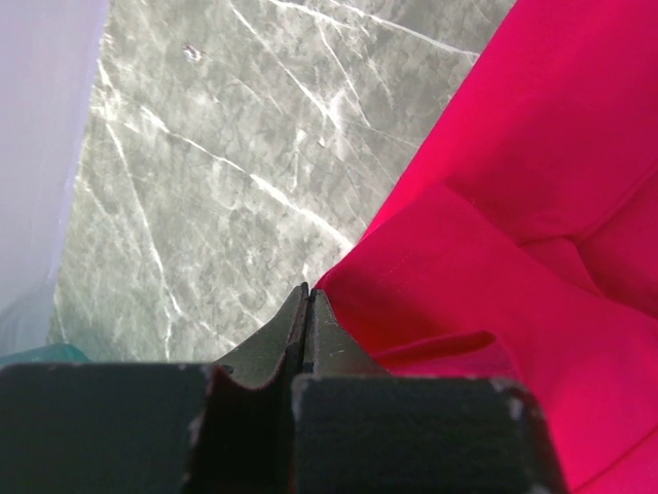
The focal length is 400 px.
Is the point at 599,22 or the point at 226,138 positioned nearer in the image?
the point at 599,22

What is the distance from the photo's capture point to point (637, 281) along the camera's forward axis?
159 mm

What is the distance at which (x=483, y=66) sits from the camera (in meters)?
0.17

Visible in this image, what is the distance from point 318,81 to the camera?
0.705 ft

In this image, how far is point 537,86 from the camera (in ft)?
0.52

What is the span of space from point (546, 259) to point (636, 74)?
7.5 centimetres

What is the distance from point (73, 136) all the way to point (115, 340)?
19.3 centimetres

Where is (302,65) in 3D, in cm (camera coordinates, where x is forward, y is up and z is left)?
(21.7, 10.0, 1.3)

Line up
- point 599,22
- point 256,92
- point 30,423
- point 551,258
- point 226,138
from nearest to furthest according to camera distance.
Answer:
point 30,423 → point 599,22 → point 551,258 → point 256,92 → point 226,138

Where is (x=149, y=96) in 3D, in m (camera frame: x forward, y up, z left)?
(0.284, 0.109, 0.126)

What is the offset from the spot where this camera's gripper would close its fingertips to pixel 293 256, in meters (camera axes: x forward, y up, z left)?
(0.104, 0.013, 0.015)

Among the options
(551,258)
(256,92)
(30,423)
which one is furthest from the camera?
(256,92)

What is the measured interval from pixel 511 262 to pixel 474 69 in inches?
3.35

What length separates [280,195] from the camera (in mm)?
246

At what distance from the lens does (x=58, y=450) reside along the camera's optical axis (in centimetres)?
3.0

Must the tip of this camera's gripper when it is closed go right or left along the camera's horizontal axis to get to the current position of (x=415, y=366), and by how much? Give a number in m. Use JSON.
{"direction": "right", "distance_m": 0.045}

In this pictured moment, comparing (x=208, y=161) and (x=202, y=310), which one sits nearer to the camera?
(x=208, y=161)

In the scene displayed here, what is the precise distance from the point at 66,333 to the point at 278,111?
14.92 inches

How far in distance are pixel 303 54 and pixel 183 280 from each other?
0.19m

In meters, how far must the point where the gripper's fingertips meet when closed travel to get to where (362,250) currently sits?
0.05

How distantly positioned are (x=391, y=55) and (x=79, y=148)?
0.29 metres

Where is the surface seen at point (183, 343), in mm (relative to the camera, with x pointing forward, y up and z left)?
(336, -78, 121)

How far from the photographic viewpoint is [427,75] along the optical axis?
0.612ft

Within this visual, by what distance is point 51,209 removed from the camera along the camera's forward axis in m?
0.37

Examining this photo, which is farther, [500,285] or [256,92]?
[256,92]

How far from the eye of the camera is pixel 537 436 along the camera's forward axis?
30 millimetres

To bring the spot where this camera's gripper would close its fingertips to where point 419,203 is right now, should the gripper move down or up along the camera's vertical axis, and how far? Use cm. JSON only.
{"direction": "up", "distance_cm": 3.9}
